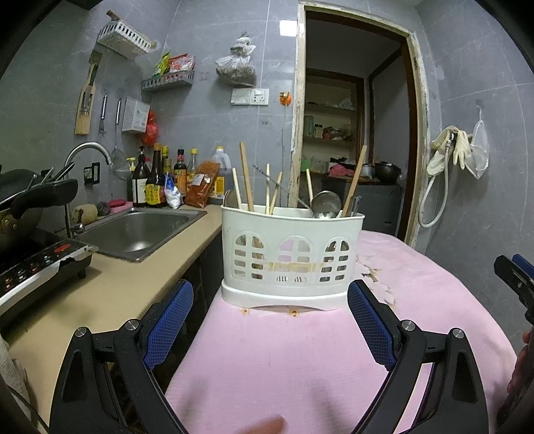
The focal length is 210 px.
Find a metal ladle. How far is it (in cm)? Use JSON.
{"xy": [325, 204], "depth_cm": 27.1}
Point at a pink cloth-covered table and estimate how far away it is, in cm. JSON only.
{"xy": [300, 361], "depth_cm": 17.2}
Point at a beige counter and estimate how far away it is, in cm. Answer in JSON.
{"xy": [110, 287], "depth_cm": 23.7}
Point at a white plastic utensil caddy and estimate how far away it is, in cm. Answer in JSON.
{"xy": [292, 257], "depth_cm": 23.5}
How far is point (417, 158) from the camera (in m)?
0.872
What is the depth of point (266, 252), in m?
0.237
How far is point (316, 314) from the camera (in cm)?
24.6
